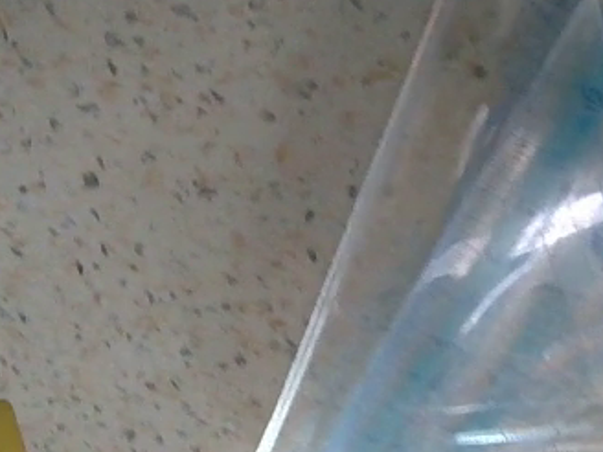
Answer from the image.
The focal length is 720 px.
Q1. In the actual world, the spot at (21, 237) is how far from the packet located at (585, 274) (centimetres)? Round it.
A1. 11 centimetres

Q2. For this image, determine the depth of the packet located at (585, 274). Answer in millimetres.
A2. About 112 millimetres.

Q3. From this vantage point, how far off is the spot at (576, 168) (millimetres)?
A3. The depth is 103 millimetres.

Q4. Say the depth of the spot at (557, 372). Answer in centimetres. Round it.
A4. About 12 centimetres.

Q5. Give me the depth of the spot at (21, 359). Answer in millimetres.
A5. It's 179 millimetres away.

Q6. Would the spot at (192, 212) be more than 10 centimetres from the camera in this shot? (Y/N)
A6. Y

